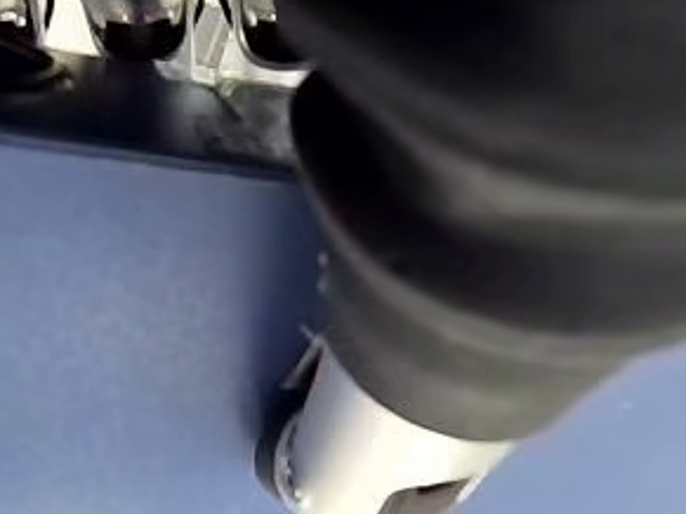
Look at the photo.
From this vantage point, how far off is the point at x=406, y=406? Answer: ~0.079 meters
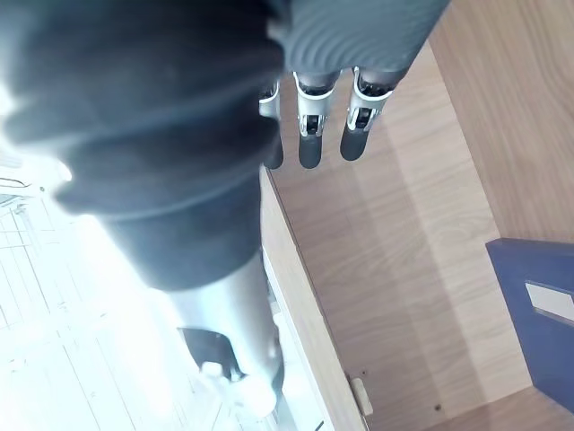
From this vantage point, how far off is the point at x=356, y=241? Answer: ~0.409 meters
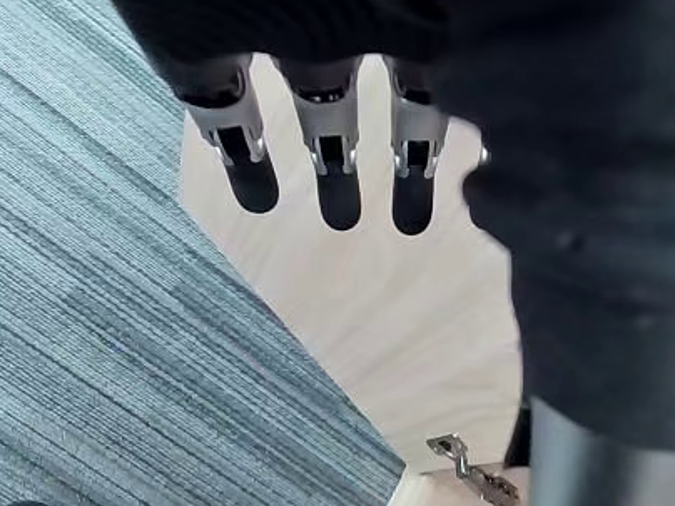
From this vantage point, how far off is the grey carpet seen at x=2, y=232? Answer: ~0.619 meters
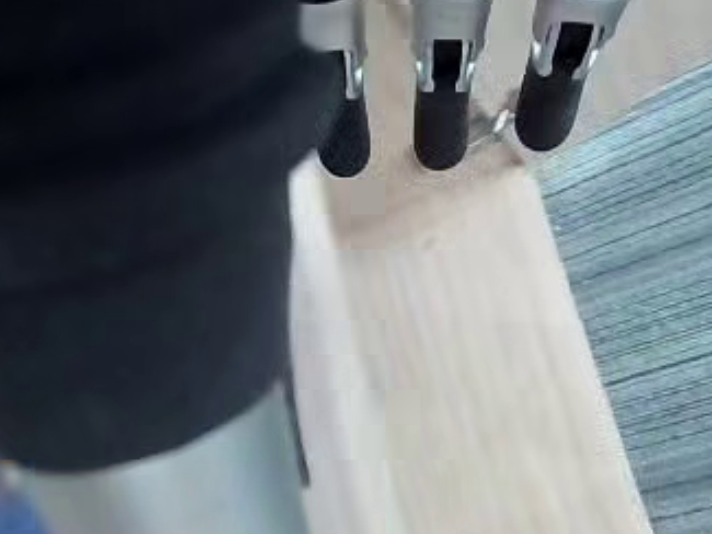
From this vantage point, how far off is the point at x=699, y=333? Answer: ~0.560 meters
